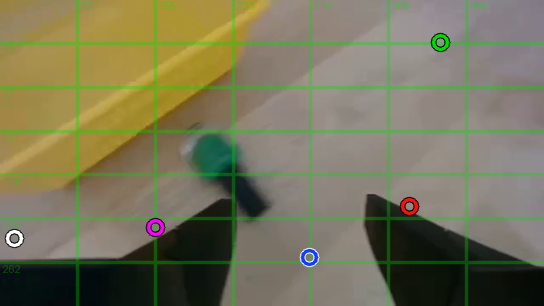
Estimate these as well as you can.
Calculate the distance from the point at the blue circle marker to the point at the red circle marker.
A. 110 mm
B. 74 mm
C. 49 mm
B
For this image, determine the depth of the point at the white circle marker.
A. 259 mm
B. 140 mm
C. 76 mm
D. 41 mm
B
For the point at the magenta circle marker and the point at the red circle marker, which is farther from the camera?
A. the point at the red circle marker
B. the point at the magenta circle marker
A
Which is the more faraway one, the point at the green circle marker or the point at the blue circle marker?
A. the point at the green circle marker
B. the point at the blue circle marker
A
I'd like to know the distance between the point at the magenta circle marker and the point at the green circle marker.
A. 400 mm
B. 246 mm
B
